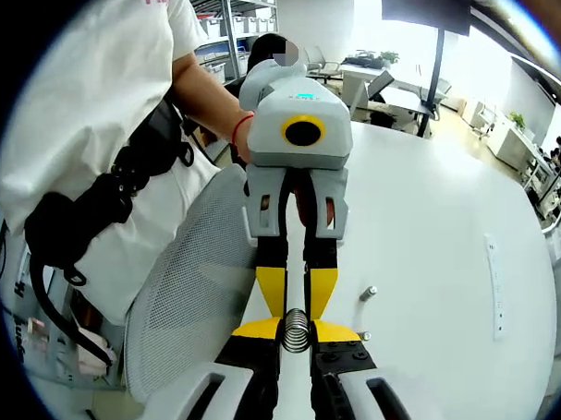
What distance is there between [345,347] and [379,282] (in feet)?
0.955

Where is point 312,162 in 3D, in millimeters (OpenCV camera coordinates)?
(25, -37, 150)

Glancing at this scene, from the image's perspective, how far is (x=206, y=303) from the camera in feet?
0.951

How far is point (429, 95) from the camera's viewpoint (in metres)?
0.602

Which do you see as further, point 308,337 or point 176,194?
point 176,194

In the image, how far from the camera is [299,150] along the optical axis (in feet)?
0.444

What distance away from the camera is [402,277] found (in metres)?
0.306

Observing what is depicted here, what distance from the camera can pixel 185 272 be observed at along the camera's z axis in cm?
27.3

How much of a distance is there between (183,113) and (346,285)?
402mm

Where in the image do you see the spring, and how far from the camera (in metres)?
[294,333], 0.095 metres

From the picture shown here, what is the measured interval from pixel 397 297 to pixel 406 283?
35 mm

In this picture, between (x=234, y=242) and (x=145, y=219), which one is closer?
(x=145, y=219)

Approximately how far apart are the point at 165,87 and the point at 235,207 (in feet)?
0.793

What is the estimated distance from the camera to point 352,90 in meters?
1.962

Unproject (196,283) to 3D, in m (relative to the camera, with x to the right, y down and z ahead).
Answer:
(-0.139, 0.117, 0.284)

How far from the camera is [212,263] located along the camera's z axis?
1.031 feet

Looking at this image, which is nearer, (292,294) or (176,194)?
(176,194)

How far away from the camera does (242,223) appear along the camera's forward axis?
370 millimetres
